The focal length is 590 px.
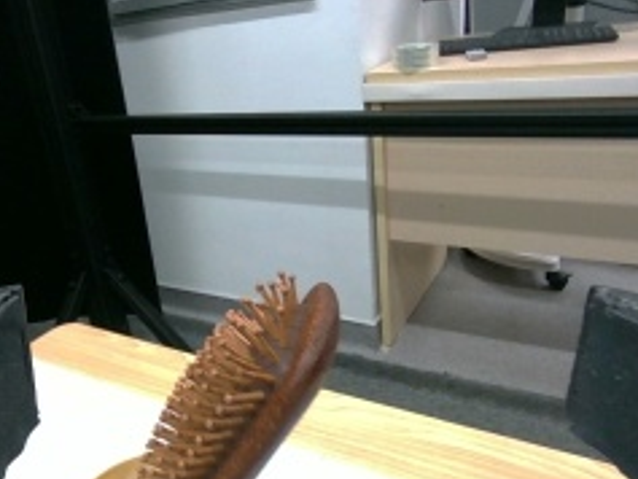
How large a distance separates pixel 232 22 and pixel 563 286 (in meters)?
1.24

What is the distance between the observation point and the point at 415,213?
1473 mm

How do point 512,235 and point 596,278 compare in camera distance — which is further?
point 596,278

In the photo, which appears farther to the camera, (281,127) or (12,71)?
(12,71)

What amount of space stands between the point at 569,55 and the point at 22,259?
1.39m

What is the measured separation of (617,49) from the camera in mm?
1278

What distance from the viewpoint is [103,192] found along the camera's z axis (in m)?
1.51

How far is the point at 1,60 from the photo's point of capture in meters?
1.38

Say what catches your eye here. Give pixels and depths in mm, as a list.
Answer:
- brush [243, 421]: 195 mm

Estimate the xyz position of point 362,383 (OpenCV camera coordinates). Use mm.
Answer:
(106, 368, 1499)

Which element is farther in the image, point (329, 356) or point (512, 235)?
point (512, 235)

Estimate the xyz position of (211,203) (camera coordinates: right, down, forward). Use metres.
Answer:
(-0.314, -0.105, 1.676)

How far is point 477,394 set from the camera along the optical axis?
1426mm

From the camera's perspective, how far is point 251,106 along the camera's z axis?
4.912ft

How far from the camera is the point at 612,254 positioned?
1.32m

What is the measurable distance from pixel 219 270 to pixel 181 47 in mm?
648

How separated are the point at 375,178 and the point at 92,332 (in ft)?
3.07

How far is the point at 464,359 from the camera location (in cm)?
155.7
